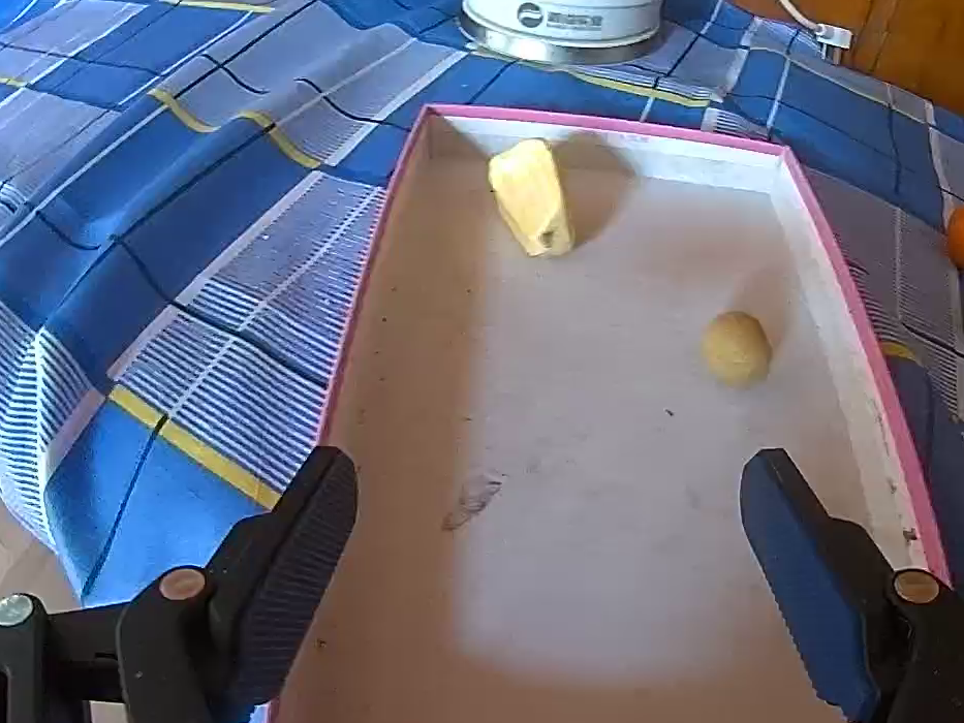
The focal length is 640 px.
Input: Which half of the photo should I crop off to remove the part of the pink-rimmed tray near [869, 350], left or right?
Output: right
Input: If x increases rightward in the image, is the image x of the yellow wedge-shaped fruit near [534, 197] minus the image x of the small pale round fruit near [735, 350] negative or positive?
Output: negative
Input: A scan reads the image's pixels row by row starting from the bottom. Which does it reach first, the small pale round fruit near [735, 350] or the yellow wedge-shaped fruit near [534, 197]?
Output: the small pale round fruit
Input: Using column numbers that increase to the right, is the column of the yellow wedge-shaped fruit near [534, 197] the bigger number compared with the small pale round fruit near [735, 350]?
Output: no
